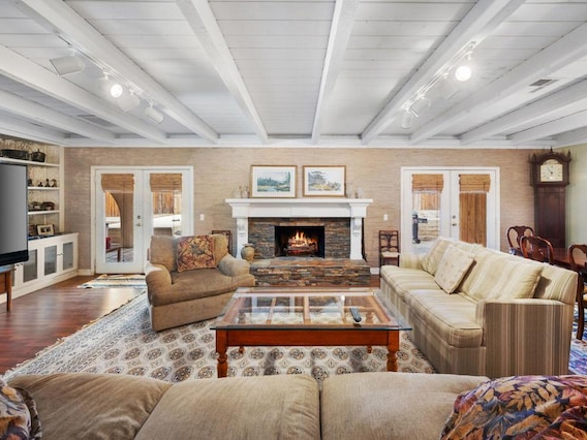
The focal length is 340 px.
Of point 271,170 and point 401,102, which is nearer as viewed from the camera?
point 401,102

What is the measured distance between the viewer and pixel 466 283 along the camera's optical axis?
3.16 m

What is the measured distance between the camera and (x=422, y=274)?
3859 mm

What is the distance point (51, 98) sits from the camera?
398cm

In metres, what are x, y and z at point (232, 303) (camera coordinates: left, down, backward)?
(0.52, 0.71, -2.90)

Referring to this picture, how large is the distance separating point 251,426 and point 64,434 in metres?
0.63

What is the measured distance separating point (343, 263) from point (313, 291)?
2.42 m

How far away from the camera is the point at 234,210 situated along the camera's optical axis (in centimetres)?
591

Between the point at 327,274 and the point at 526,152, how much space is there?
14.1 feet

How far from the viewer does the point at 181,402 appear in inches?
53.5

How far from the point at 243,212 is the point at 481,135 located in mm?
4044

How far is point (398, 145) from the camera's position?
5944 millimetres

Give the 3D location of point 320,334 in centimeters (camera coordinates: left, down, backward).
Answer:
(-19, 77, -227)

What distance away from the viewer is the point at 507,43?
2.46 meters

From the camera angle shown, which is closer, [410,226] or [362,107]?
[362,107]

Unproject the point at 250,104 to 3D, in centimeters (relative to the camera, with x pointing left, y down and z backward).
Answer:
(47, -126, -369)

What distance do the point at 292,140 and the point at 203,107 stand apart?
6.56 feet

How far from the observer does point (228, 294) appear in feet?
12.4

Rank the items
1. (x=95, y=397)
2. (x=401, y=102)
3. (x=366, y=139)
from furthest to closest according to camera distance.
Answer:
(x=366, y=139) > (x=401, y=102) > (x=95, y=397)

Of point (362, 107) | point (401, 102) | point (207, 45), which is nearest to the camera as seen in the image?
point (207, 45)

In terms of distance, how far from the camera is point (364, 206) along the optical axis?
583 cm

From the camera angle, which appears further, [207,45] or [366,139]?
[366,139]

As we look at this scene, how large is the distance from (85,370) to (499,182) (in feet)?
21.6
